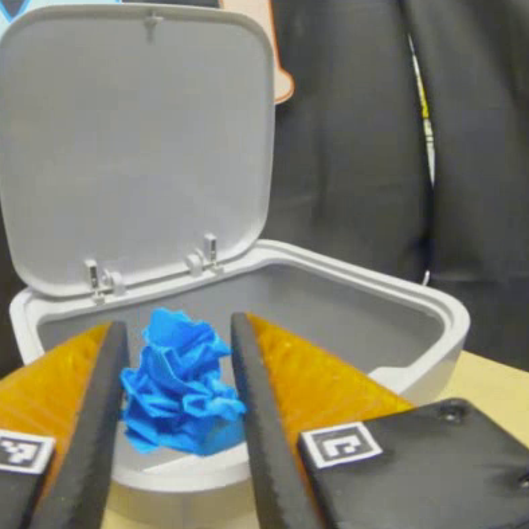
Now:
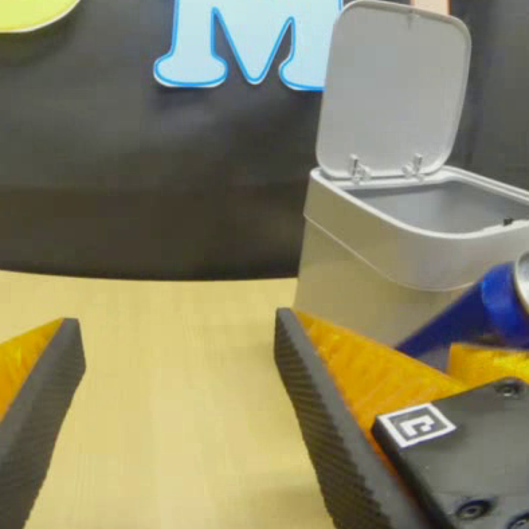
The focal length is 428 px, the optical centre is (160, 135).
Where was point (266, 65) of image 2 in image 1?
hidden
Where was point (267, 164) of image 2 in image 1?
hidden
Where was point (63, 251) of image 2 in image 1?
out of view
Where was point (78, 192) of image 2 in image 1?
out of view
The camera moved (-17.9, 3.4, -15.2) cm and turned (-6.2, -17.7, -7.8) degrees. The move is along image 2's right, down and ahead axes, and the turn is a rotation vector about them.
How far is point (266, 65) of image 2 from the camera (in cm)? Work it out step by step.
Same point in image 1: hidden, so can't triangulate
Depth by eye ≈ 67.3 cm
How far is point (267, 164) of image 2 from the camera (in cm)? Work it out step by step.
Same point in image 1: hidden, so can't triangulate
Depth by eye ≈ 71.4 cm
